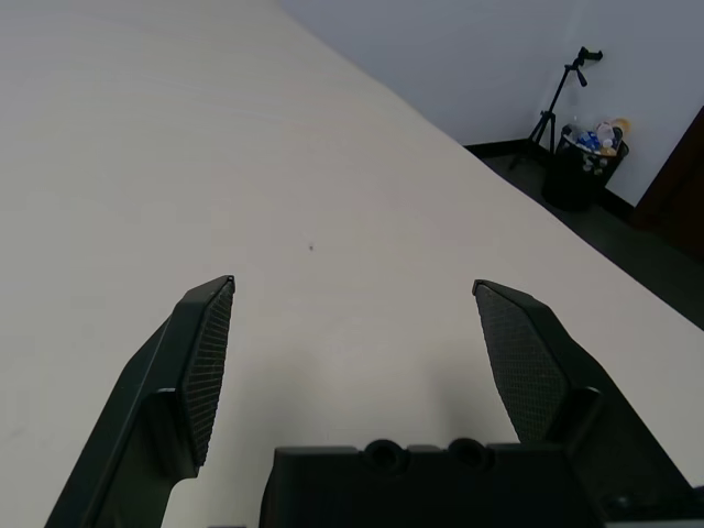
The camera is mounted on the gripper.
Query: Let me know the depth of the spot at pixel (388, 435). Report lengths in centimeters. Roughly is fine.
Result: Its depth is about 19 centimeters.
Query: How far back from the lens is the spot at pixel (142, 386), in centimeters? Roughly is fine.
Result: Its depth is about 8 centimeters.
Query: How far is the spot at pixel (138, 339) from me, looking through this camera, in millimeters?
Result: 204 millimeters, roughly.
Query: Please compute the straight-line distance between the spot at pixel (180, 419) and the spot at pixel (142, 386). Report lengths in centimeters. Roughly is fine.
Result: Just about 1 centimeter.
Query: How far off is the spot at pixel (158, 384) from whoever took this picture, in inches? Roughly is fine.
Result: About 3 inches from the camera.
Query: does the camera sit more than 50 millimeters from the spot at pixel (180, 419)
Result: Yes.
